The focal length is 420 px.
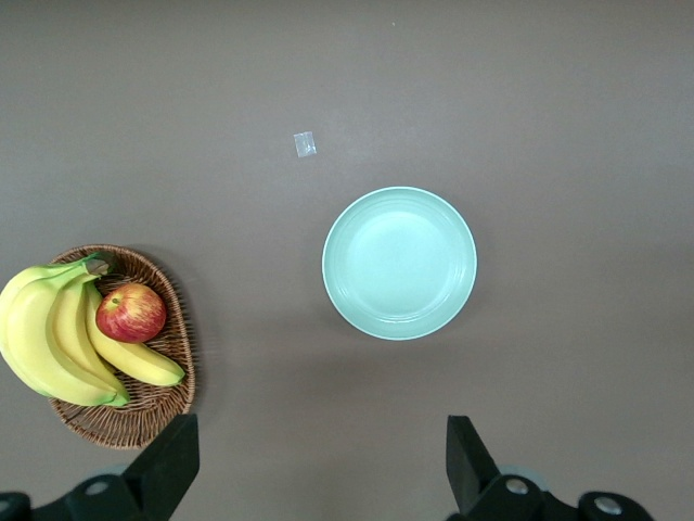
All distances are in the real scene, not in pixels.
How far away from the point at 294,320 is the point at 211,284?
12.2 cm

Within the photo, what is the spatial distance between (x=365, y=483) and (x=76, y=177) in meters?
0.581

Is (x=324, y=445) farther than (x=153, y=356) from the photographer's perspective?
Yes

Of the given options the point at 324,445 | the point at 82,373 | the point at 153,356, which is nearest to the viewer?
the point at 82,373

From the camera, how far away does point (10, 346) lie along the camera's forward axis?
1.519 feet

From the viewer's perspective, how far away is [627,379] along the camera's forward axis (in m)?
0.573

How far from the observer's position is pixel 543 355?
1.876 ft

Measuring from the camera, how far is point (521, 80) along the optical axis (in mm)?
531

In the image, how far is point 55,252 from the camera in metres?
0.569

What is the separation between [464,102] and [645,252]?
1.023ft

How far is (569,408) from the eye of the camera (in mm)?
579

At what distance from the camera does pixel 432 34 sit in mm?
527

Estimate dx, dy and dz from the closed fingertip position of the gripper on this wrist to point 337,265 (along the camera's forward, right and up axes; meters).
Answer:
(0.386, -0.006, 0.062)

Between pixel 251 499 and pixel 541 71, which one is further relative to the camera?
pixel 251 499

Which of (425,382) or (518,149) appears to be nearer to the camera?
(518,149)

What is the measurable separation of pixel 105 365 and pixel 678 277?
76.6cm

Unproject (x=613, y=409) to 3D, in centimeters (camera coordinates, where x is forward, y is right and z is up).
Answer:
(57.8, 36.5, -20.1)

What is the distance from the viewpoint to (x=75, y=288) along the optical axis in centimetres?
50.5

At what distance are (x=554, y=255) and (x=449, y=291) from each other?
149 mm

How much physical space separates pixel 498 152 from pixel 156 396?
56.7cm

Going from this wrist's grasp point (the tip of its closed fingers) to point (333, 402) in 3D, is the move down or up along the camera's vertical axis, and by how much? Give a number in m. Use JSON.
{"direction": "down", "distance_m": 0.129}

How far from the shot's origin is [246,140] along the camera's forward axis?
0.547 m

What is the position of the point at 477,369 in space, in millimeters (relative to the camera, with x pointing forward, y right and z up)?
(576, 175, -143)

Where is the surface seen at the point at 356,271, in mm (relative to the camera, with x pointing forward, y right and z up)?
(560, 8, -9)

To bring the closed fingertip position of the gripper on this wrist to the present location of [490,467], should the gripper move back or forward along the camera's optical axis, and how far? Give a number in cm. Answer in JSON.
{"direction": "back", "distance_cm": 4.9}

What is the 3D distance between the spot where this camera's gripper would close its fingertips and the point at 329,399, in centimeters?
44.0

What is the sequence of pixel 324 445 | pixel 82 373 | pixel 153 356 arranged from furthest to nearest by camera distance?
1. pixel 324 445
2. pixel 153 356
3. pixel 82 373
